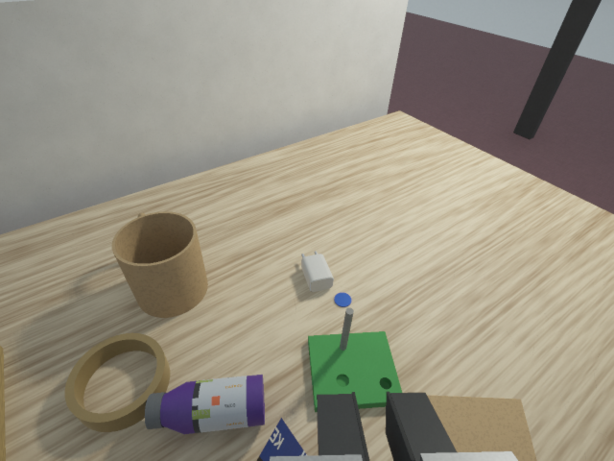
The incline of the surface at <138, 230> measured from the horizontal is 90 degrees.
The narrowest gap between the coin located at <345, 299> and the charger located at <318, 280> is 1 cm.
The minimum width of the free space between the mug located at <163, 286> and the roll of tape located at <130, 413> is 4 cm.
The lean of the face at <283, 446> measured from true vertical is 27 degrees.
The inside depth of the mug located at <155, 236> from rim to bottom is 9 cm.
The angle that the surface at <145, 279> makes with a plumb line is 0 degrees.
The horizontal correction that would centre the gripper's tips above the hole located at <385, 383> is 15 cm.
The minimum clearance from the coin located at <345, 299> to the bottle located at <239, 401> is 14 cm.
